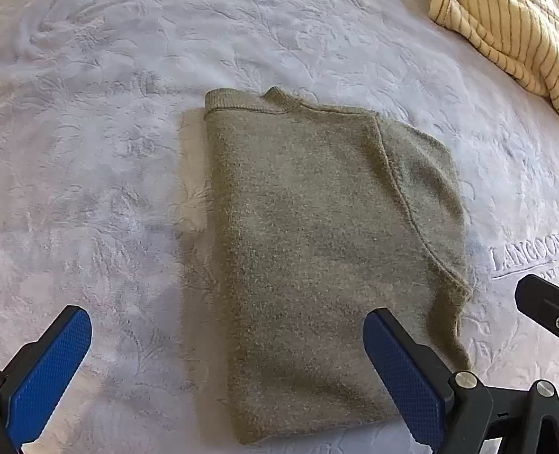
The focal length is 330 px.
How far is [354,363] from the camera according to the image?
0.785ft

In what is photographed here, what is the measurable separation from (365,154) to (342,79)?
0.372ft

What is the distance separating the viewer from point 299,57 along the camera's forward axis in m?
0.35

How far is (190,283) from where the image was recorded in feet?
0.88

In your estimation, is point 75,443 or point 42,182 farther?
point 42,182

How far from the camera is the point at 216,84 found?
0.33 m

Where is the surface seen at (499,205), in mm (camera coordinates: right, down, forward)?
(271, -22, 334)

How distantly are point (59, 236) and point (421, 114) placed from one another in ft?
1.38

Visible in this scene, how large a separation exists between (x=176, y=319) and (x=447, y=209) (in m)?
0.27

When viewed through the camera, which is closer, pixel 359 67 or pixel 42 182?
pixel 42 182

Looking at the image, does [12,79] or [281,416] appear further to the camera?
[12,79]

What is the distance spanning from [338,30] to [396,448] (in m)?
0.48

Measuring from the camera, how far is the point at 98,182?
283 millimetres

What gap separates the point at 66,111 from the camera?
292 mm

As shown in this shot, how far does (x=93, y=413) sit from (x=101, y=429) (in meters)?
0.02

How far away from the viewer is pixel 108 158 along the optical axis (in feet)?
0.96

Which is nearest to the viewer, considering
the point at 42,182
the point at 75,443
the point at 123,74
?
the point at 75,443

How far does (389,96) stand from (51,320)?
0.43m

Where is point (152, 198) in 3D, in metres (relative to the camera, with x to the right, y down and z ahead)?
(-0.118, -0.027, 0.289)

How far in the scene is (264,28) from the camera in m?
0.36

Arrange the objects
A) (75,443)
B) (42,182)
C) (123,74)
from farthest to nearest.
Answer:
(123,74), (42,182), (75,443)

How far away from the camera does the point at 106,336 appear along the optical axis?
0.790 ft

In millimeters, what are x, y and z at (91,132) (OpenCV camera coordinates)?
(-195, -101, 294)
